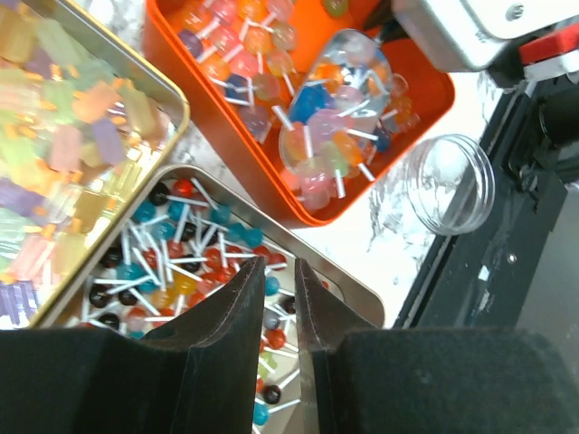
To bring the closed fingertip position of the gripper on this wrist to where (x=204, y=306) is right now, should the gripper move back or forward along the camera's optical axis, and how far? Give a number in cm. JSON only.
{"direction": "back", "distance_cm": 5.7}

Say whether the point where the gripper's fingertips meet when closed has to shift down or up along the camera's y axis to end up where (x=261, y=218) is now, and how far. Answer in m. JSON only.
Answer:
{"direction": "up", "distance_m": 0.021}

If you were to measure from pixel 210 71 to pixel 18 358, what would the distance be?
26.2 cm

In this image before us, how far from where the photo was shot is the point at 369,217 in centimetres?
32.0

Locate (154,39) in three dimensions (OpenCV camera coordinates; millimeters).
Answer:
(-84, -111, 213)

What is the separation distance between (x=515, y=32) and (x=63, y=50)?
23.7cm

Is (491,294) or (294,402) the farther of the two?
(491,294)

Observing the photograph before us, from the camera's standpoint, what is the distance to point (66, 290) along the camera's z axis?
17.7 centimetres

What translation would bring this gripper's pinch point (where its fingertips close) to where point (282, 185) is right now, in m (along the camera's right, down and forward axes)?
(0.001, -0.041, 0.077)

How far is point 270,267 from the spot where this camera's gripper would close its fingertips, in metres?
0.118

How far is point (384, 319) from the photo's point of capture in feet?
0.838

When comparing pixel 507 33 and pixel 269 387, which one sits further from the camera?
pixel 269 387

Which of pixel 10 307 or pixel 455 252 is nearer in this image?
pixel 10 307

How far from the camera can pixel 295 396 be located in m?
0.273

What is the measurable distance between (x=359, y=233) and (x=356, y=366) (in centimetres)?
28.8

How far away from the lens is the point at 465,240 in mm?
373

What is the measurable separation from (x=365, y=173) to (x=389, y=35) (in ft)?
0.332

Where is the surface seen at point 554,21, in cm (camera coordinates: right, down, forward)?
(9.4, -7.1, 12.5)

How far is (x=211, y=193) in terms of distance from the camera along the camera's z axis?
239mm

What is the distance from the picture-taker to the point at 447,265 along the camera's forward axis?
360 millimetres

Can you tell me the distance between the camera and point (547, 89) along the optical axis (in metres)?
0.435

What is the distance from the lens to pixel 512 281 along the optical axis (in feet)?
1.293

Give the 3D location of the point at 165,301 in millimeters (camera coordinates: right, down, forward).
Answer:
(-84, 53, 232)

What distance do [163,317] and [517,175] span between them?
0.401 meters

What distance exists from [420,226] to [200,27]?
0.847 ft

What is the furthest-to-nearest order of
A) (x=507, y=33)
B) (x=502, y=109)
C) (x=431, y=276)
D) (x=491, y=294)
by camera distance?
(x=502, y=109), (x=491, y=294), (x=431, y=276), (x=507, y=33)

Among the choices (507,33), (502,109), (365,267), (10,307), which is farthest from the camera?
(502,109)
